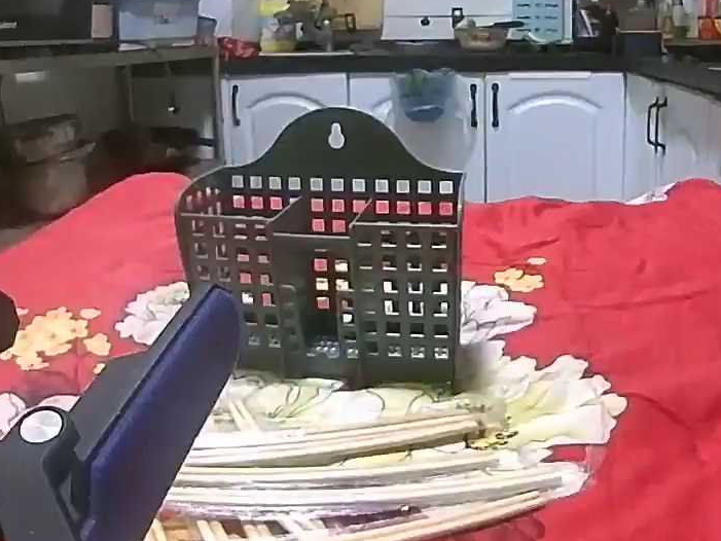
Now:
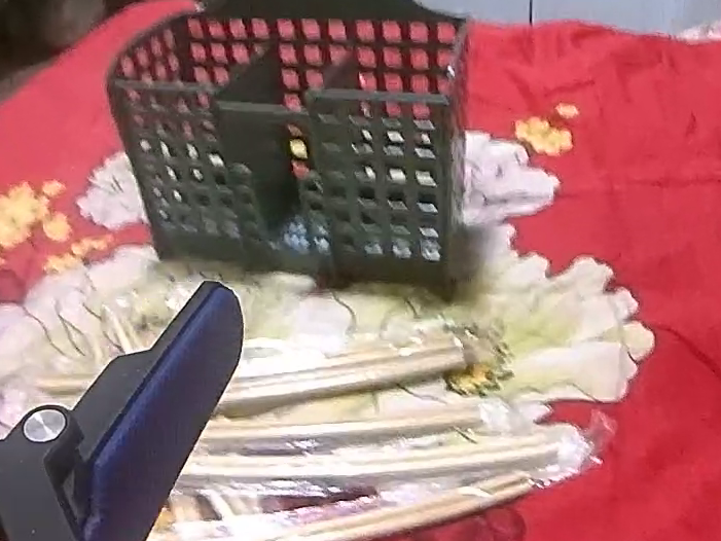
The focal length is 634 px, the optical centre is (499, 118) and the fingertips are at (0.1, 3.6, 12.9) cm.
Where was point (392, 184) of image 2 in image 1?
[413, 297]
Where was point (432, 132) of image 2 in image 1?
[446, 252]
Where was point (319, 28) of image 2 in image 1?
[344, 184]
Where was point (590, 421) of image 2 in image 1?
[584, 456]
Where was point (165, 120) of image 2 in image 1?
[224, 246]
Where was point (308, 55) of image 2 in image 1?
[334, 206]
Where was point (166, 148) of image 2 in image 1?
[221, 272]
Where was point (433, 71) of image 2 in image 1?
[437, 217]
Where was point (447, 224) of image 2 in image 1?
[455, 333]
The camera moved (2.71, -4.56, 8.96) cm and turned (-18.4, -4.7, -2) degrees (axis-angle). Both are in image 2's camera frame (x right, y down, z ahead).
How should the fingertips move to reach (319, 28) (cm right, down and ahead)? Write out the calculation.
In image 1: (344, 184)
Lens distortion: small
With the camera's turn undone = (344, 184) rotated by (18.4, 4.7, 2) degrees = (397, -26)
Disparity in x = 397 - 319 = 78 px
Pixels from centre = 397 - 499 = -102 px
Depth = (focal length * move right - pixels from centre * move ahead) / disparity = (634 * 2.71 - (-102) * 8.96) / 78 = (1718.14 - (-913.92)) / 78 = 2632.06 / 78 = 33.7 cm
Right of the camera: about -9.9 cm
Down from the camera: about -5.0 cm
From the fingertips = (right, down, depth) - fingertips = (-9.9, -5.0, 33.7) - (0.1, 3.6, 12.9) = (-10.0, -8.6, 20.8) cm
Between the fingers? no
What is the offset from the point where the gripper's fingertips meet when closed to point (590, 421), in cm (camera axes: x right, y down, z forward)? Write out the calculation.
In image 1: (584, 456)
Lens distortion: too large to triangulate
Depth by eye: about 23.0 cm
Right of the camera: about 3.7 cm
Down from the camera: about 12.1 cm
From the fingertips = (right, down, depth) - fingertips = (3.7, 12.1, 23.0) - (0.1, 3.6, 12.9) = (3.6, 8.5, 10.1) cm
Between the fingers? no
